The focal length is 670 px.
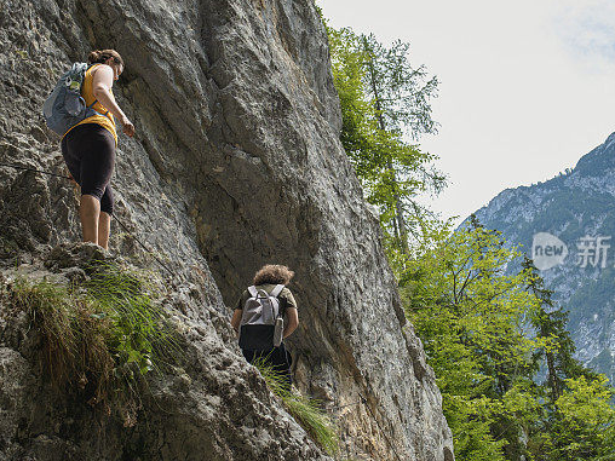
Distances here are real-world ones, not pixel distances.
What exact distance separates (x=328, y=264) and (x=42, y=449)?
6345 mm

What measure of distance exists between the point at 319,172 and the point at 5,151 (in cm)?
595

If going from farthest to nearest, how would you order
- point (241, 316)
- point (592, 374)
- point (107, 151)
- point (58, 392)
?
point (592, 374) → point (241, 316) → point (107, 151) → point (58, 392)

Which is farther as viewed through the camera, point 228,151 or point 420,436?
point 420,436

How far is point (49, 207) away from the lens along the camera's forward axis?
565 cm

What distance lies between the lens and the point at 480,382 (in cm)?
2208

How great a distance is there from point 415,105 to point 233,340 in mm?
26906

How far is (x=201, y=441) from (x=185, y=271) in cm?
291

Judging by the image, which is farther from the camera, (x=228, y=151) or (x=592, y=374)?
(x=592, y=374)

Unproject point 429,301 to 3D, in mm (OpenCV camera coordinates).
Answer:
(4184, 2458, 22851)

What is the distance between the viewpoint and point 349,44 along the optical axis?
1107 inches

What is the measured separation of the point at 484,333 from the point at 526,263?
10287mm

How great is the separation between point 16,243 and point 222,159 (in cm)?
403

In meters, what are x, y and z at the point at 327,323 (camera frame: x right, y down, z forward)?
(0.30, 1.38, 9.81)

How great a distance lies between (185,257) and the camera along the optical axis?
25.0 feet

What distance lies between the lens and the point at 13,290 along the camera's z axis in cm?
433

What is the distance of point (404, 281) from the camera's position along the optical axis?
2253 centimetres

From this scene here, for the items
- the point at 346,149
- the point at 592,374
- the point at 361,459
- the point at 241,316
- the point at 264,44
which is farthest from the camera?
the point at 592,374

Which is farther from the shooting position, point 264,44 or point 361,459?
point 264,44

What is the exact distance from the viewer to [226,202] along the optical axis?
361 inches

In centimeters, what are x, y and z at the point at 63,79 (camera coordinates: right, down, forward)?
(-201, -125, 559)

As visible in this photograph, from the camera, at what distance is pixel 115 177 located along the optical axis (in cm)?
696

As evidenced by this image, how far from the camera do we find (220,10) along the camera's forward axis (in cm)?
978
